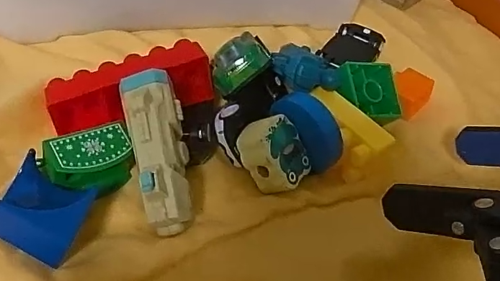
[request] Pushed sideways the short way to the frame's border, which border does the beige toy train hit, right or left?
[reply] left
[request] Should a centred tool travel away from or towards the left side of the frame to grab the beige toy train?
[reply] towards
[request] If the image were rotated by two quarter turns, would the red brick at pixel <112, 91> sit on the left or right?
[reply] right
